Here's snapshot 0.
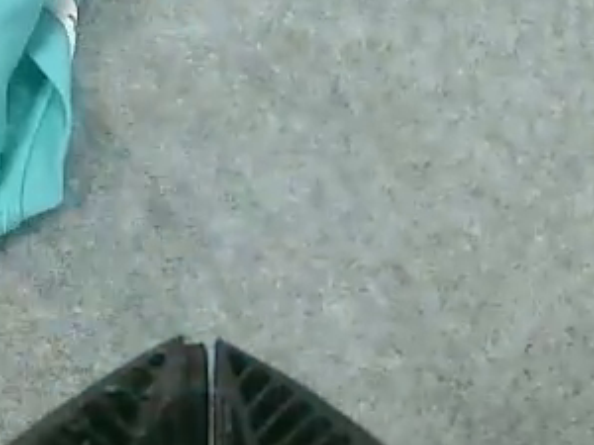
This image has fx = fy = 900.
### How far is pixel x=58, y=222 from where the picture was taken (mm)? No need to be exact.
285

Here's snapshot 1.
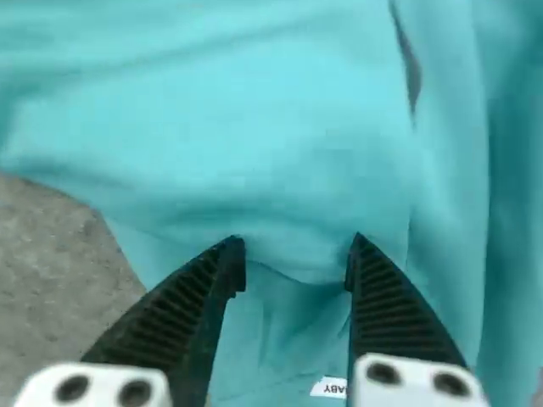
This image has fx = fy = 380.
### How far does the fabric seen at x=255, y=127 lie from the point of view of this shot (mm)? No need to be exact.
125

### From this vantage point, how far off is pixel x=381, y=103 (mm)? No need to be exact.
124

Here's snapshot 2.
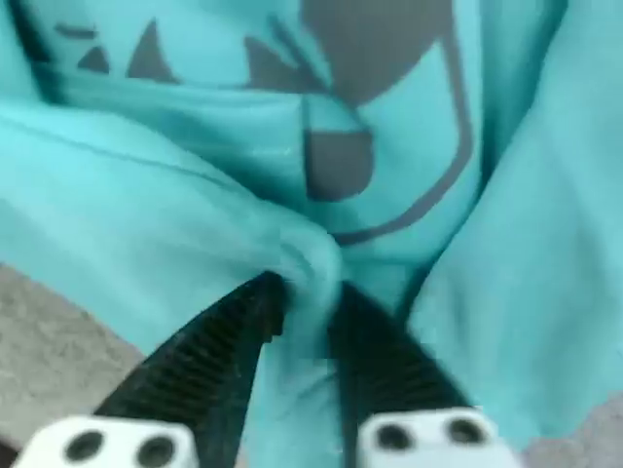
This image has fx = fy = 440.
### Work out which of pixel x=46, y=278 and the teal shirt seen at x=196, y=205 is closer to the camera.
teal shirt seen at x=196, y=205

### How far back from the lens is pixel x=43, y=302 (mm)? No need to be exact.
151

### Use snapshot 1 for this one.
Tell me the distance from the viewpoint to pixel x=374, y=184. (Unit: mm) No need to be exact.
130

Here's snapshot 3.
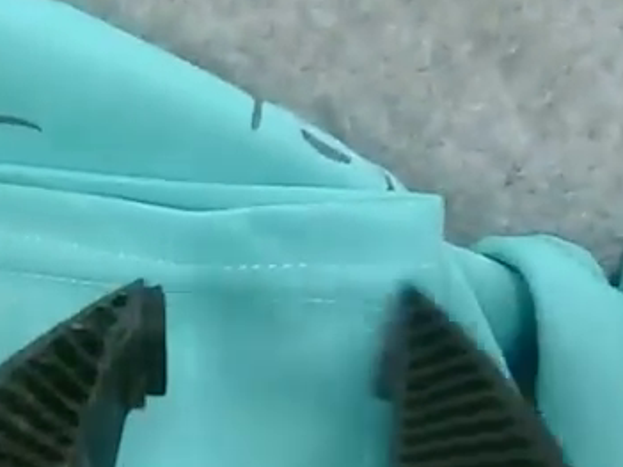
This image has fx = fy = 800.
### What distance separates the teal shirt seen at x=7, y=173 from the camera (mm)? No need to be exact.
129

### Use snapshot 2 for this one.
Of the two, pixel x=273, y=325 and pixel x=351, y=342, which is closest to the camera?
pixel x=351, y=342

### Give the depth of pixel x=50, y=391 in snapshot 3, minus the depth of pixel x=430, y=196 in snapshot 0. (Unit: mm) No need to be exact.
-219

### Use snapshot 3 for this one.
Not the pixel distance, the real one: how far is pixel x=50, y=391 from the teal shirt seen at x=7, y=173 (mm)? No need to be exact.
44

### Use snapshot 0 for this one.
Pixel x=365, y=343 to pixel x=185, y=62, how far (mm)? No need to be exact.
114

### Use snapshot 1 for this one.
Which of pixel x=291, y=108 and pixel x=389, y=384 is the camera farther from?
pixel x=291, y=108

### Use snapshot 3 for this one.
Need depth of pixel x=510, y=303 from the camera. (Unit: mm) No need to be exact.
139

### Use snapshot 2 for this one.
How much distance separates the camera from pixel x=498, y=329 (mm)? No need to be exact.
129

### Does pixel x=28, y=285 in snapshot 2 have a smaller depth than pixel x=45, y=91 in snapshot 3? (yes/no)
no

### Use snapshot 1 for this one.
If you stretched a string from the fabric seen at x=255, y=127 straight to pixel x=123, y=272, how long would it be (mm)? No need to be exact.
79

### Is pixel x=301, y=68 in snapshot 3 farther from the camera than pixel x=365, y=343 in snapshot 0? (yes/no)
no

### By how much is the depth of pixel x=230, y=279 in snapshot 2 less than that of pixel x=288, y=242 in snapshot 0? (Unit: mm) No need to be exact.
176

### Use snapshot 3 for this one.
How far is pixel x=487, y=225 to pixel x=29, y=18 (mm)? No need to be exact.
90

